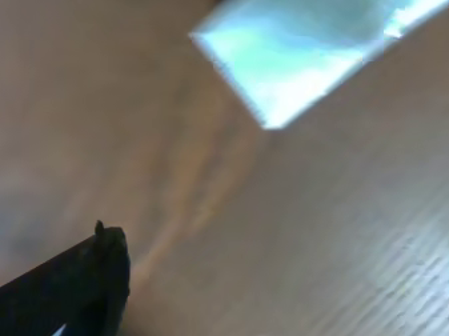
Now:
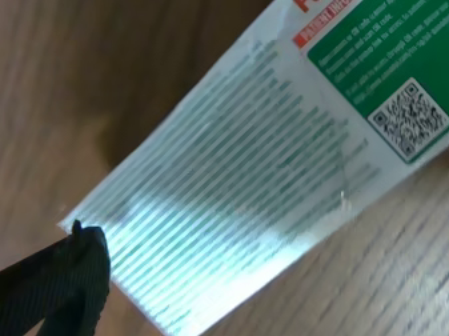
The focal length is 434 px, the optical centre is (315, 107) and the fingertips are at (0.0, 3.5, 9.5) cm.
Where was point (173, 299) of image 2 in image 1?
[266, 84]
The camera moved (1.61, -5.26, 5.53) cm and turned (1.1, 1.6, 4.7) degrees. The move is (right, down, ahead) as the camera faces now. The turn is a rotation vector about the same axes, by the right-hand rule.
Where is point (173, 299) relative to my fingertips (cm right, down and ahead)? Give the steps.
Match in image 1: (266, 84)
Lens distortion: small
Corrected for the turn = (266, 84) rotated by (-1.1, -1.6, -4.7) degrees = (252, 97)
Parallax in y = 97 - 299 = -202 px
Pixels from centre = 97 - 107 = -10 px
Depth = (focal length * move down - pixels from centre * move ahead) / parallax = (434 * (-5.26) - (-10) * 5.53) / (-202) = (-2282.84 - (-55.3)) / (-202) = -2227.54 / (-202) = 11.0 cm
Right of the camera = (x - centre x) * depth / focal length = (173 - 315) * 11.0 / 434 = -3.6 cm
Down from the camera = (y - centre y) * depth / focal length = (299 - 107) * 11.0 / 434 = 4.9 cm
From the fingertips = (right, down, depth) - fingertips = (-3.6, 4.9, 11.0) - (0.0, 3.5, 9.5) = (-3.6, 1.4, 1.5) cm
Would closing now pinch that exact spot? no
